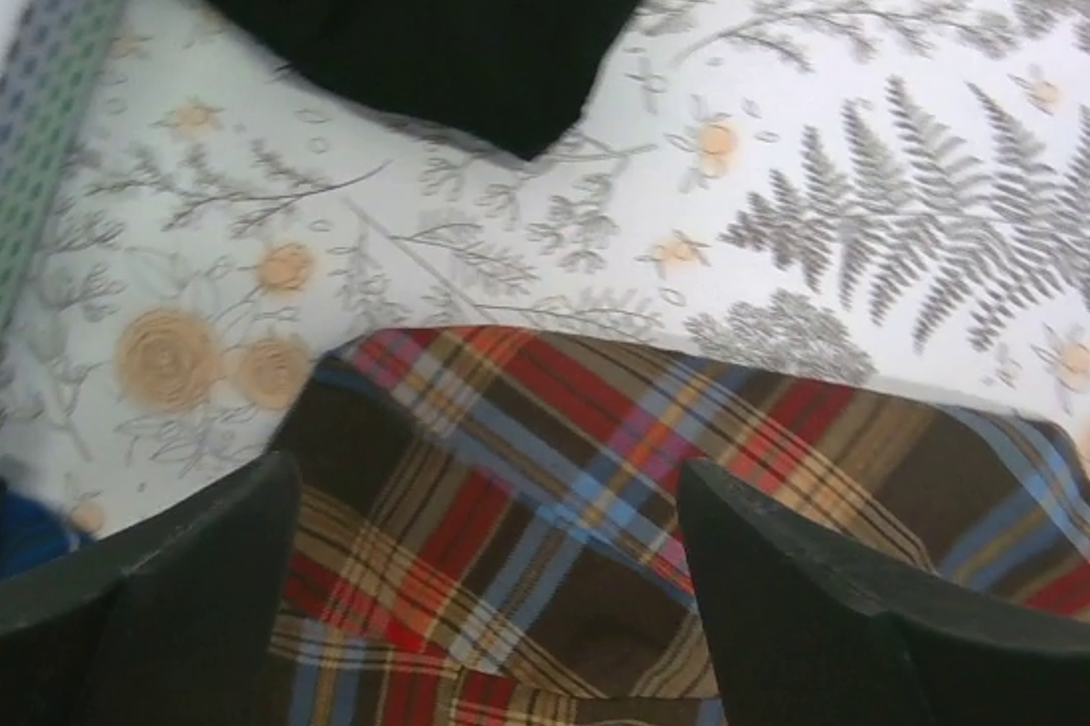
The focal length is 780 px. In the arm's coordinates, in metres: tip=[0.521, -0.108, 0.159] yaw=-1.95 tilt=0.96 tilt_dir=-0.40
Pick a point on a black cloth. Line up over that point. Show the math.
Black cloth: at (412, 0)
Where the gripper would land: (480, 461)
Offset right in the image ≈ -0.023 m
Offset up in the image ≈ 0.149 m
Image right, in the arm's axes = (cos(yaw), sin(yaw)) = (cos(-1.95), sin(-1.95)) = (-0.370, -0.929)
Image up, in the arm's axes = (-sin(yaw), cos(yaw)) = (0.929, -0.370)
Move = offset right * image right + offset up * image up = -0.023 * (-0.370, -0.929) + 0.149 * (0.929, -0.370) = (0.147, -0.034) m
Target = tip + move = (0.521, -0.108) + (0.147, -0.034) = (0.668, -0.142) m
Length of the move = sqrt(0.147^2 + (-0.034)^2) = 0.151 m
Lined up to begin with (within 0.02 m)? 0.151 >= 0.02, so no
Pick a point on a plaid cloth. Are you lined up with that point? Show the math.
Plaid cloth: at (529, 436)
Where the gripper would land: (480, 461)
Offset right in the image ≈ 0.016 m
Offset up in the image ≈ 0.009 m
Image right, in the arm's axes = (cos(yaw), sin(yaw)) = (cos(-1.95), sin(-1.95)) = (-0.370, -0.929)
Image up, in the arm's axes = (-sin(yaw), cos(yaw)) = (0.929, -0.370)
Move = offset right * image right + offset up * image up = 0.016 * (-0.370, -0.929) + 0.009 * (0.929, -0.370) = (0.002, -0.018) m
Target = tip + move = (0.521, -0.108) + (0.002, -0.018) = (0.523, -0.126) m
Length of the move = sqrt(0.002^2 + (-0.018)^2) = 0.018 m
Lined up (within 0.02 m)? 0.018 < 0.02, so yes
